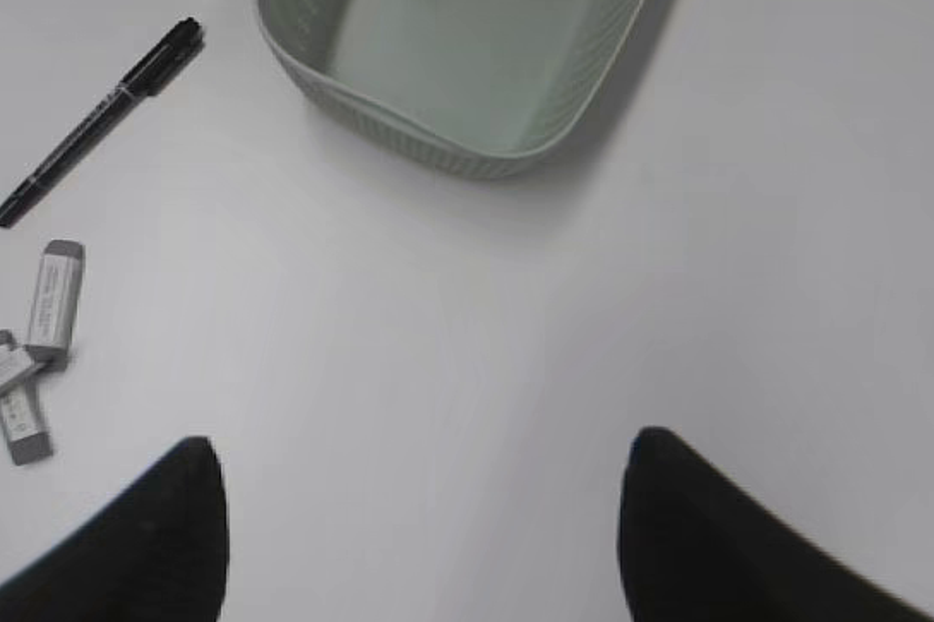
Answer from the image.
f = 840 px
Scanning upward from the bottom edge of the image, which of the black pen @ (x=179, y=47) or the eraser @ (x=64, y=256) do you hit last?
the black pen
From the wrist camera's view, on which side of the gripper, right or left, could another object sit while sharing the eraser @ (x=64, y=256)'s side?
left
